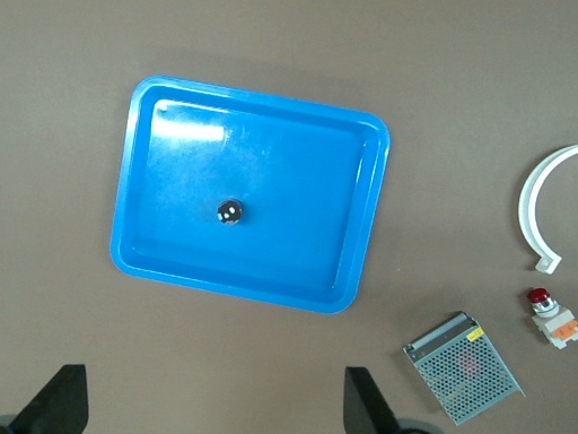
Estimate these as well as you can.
The gripper's remaining advance to be level with the blue tray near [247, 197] is 441 millimeters.
Relative to my fingers, the blue tray is on my right.
